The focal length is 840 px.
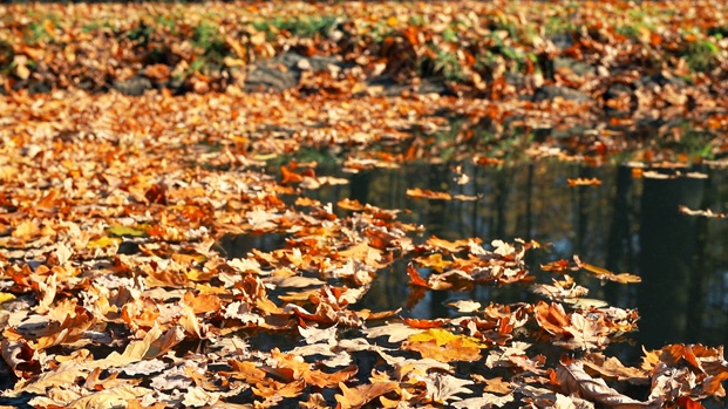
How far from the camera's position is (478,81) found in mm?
10346

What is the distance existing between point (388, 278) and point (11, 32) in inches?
367

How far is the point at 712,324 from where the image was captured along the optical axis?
324 cm

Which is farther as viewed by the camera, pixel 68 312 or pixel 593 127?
pixel 593 127

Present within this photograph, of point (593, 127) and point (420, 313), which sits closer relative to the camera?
point (420, 313)

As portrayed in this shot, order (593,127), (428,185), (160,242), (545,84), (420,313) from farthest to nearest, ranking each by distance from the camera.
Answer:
(545,84)
(593,127)
(428,185)
(160,242)
(420,313)

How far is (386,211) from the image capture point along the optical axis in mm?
4835

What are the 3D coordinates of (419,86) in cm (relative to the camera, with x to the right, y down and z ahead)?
(69, -148, 1046)

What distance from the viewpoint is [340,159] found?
21.9ft

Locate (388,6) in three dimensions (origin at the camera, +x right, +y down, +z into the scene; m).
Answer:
(0.44, -3.51, 14.87)

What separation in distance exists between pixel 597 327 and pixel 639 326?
0.73 feet

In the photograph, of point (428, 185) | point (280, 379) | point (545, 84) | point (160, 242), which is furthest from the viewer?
point (545, 84)

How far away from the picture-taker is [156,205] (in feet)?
16.4

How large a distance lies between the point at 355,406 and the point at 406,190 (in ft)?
10.5

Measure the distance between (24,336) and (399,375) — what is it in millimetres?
1382

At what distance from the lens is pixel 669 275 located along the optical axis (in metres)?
3.81

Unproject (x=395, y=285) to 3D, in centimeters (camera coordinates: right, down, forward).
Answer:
(14, 35, 367)

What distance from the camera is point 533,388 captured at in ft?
8.50

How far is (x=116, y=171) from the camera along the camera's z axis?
19.5ft

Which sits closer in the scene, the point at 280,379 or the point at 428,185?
the point at 280,379

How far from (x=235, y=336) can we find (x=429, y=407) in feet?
3.00

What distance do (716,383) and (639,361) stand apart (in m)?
0.31

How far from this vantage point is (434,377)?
2.64 metres
